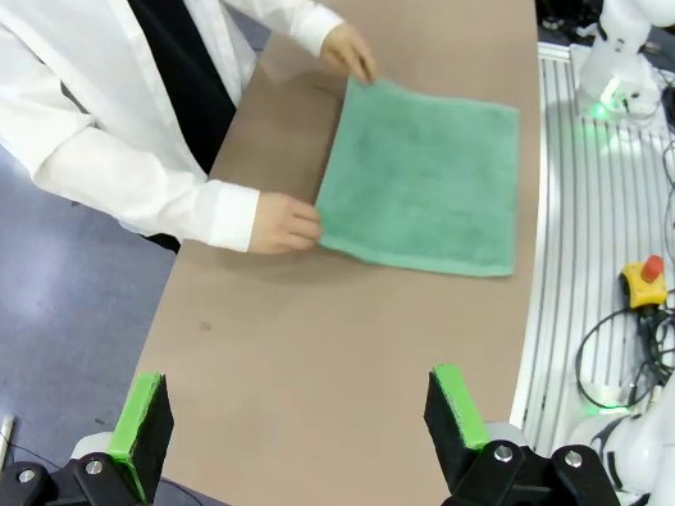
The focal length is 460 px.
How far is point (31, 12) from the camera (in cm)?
46.2
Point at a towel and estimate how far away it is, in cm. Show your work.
Position in the image: (422, 176)
Edge pixels: (327, 165), (515, 192)
Size in pixels = sqrt((515 - 327)^2 + (192 - 165)^2) = 190 px
Physical size: about 33.1 cm
Depth = focal length * physical size / size in pixels = 460 * 33.1 / 190 = 80.1 cm
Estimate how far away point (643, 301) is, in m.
0.663
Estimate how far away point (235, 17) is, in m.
2.449
